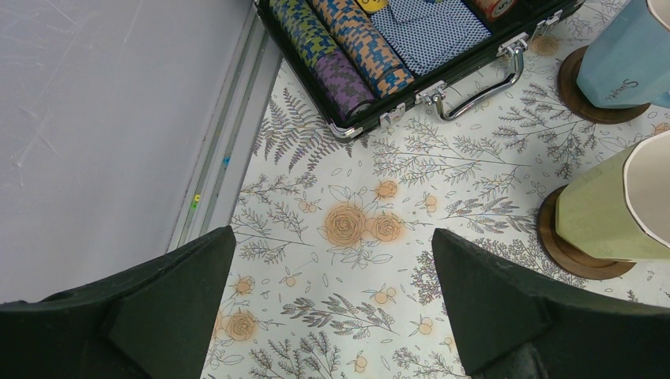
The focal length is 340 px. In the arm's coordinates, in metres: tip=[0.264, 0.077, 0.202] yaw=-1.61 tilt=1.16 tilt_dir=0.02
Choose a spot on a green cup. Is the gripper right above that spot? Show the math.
Green cup: pixel (612, 212)
Going straight down, the gripper lands at: (357, 267)
Gap right in the image ≈ 0.174 m
Gap up in the image ≈ 0.026 m
Image right, in the arm's axes = (cos(yaw), sin(yaw)) = (cos(-1.61), sin(-1.61)) = (-0.039, -0.999)
Image up, in the arm's axes = (-sin(yaw), cos(yaw)) = (0.999, -0.039)
Move = gap right × image right + gap up × image up = 0.174 × (-0.039, -0.999) + 0.026 × (0.999, -0.039) = (0.019, -0.175) m
Target = tip + move = (0.264, 0.077) + (0.019, -0.175) = (0.283, -0.098) m
Length of the move = √(0.019² + (-0.175)²) = 0.176 m
Lined up (within 0.02 m)? 0.176 ≥ 0.02, so no
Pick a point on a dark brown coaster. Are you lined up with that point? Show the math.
Dark brown coaster: pixel (599, 114)
Going straight down, the gripper lands at: (357, 267)
Gap right in the image ≈ 0.242 m
Gap up in the image ≈ 0.146 m
Image right, in the arm's axes = (cos(yaw), sin(yaw)) = (cos(-1.61), sin(-1.61)) = (-0.039, -0.999)
Image up, in the arm's axes = (-sin(yaw), cos(yaw)) = (0.999, -0.039)
Move = gap right × image right + gap up × image up = 0.242 × (-0.039, -0.999) + 0.146 × (0.999, -0.039) = (0.136, -0.247) m
Target = tip + move = (0.264, 0.077) + (0.136, -0.247) = (0.400, -0.170) m
Length of the move = √(0.136² + (-0.247)²) = 0.282 m
Lined up (within 0.02 m)? 0.282 ≥ 0.02, so no
